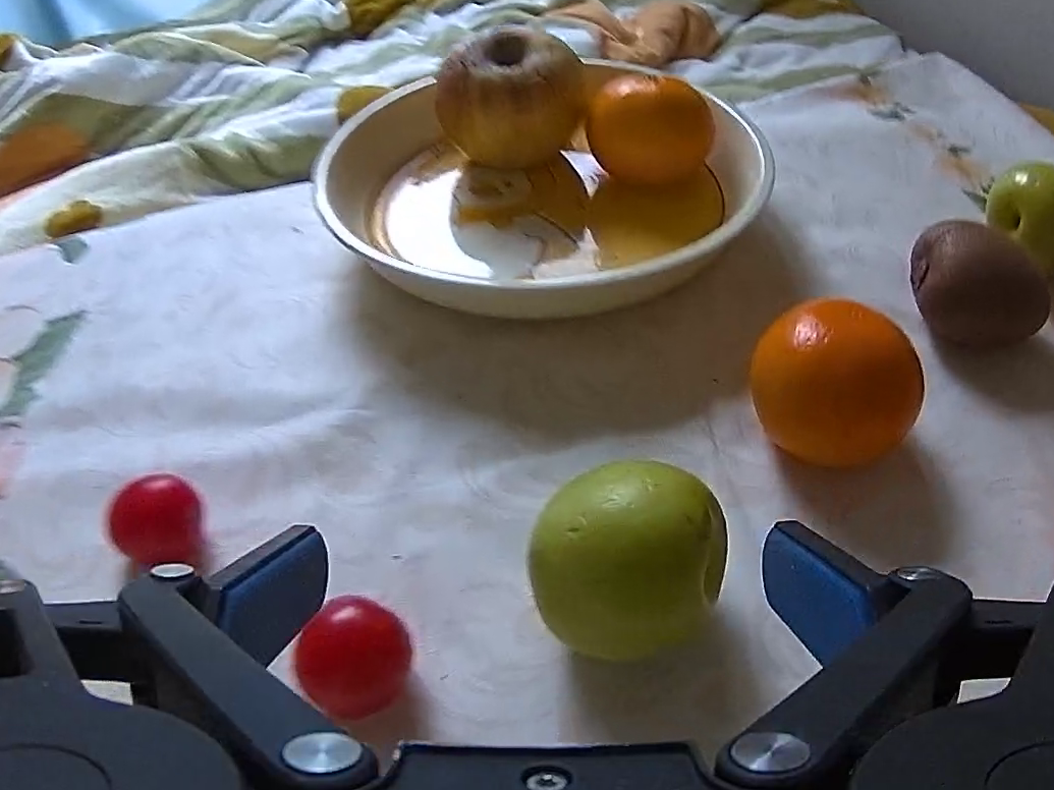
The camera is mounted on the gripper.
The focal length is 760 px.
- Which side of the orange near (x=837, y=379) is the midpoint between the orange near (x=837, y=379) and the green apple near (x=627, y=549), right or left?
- left
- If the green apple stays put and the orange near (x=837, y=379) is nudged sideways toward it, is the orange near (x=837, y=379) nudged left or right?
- left
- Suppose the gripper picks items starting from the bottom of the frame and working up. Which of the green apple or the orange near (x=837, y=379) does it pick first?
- the green apple
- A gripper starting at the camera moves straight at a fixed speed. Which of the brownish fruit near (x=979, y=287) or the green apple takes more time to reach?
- the brownish fruit
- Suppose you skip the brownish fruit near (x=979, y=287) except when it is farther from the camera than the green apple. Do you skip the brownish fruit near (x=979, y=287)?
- no
